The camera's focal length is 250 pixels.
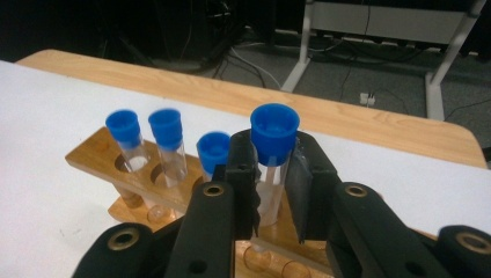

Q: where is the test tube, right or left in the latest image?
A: left
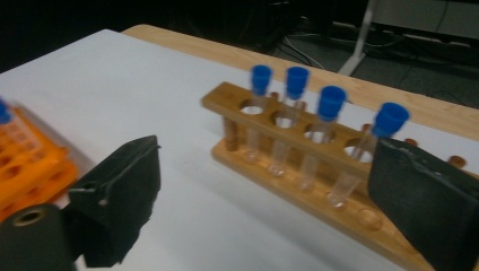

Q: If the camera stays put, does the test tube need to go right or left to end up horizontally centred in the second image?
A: left
